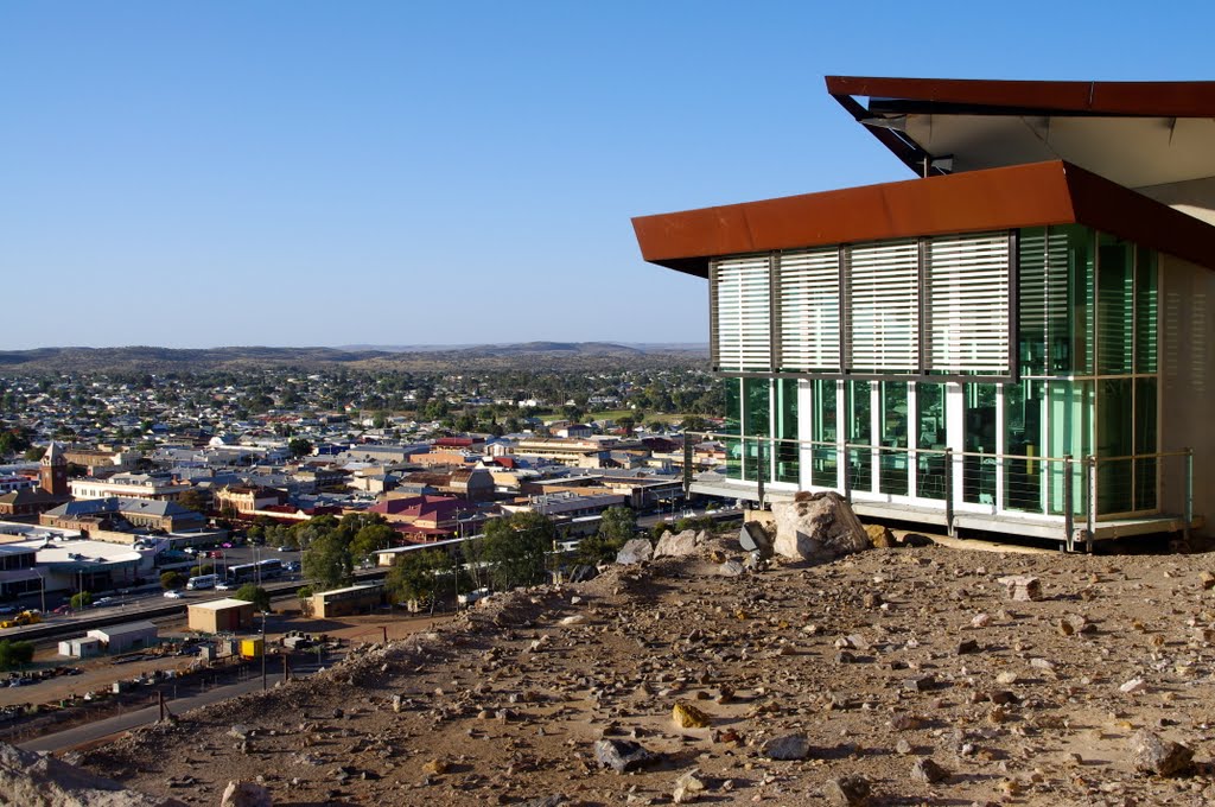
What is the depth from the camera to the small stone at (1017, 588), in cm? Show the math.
Edge pixels: (998, 582), (1041, 582)
Real size parallel to the image plane ≈ 31.2 cm
Apparent size = 1041 - 998 = 43 px
Focal length ≈ 1240 px
Distance = focal length × real size / apparent size = 1240 × 31.2 / 43 = 899.7 cm
